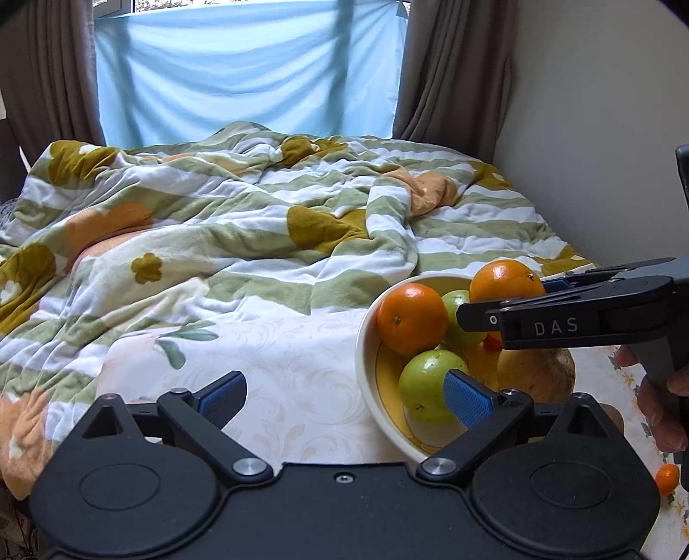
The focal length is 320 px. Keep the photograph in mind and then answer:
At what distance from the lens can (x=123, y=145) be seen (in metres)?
1.041

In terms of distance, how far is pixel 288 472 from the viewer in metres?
0.061

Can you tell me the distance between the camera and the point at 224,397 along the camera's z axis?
0.119 meters

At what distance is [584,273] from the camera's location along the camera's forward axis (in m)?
0.174

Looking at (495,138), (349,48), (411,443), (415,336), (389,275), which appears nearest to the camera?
(411,443)

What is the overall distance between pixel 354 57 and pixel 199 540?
1.449 meters

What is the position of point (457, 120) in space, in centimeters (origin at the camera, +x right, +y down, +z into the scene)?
(48.1, -77.3, 115.5)

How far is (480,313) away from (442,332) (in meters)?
0.063

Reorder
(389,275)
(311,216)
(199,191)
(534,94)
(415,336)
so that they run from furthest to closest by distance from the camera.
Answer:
1. (534,94)
2. (199,191)
3. (311,216)
4. (389,275)
5. (415,336)

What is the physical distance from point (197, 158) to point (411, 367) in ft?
2.530

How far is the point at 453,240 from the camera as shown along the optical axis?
726mm

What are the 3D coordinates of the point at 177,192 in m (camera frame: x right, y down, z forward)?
(-0.397, -0.259, 0.659)

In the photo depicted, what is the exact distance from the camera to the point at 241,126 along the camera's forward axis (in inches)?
38.98

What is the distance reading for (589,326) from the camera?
99 mm

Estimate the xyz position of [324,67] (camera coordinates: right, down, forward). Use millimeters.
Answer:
(-85, -952, 1053)

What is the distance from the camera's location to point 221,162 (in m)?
0.794

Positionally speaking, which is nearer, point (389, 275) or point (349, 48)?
point (389, 275)

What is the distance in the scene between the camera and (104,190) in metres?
0.584

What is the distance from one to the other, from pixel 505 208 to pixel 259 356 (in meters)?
0.830

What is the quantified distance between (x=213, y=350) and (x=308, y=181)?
0.682 metres

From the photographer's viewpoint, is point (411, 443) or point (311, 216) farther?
point (311, 216)

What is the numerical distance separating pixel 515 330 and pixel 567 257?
2.271ft

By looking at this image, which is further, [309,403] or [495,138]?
[495,138]
